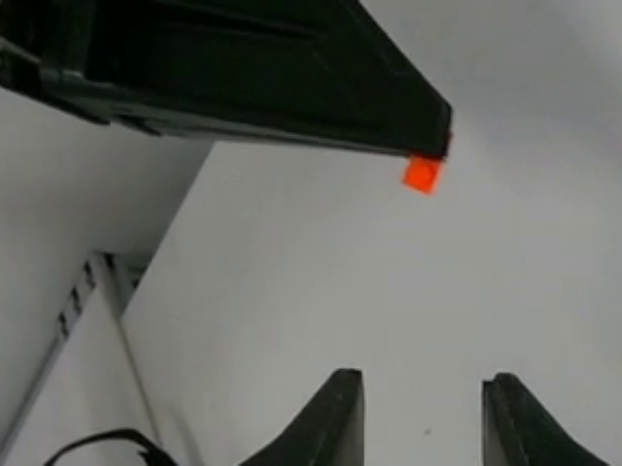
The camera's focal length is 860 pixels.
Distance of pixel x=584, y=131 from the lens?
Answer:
Around 365mm
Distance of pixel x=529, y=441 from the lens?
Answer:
Around 103mm
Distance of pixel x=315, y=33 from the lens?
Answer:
Around 196mm
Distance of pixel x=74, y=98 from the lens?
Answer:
Around 193mm
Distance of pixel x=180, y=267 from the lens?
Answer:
Around 646mm
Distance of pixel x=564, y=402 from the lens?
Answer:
Around 347mm
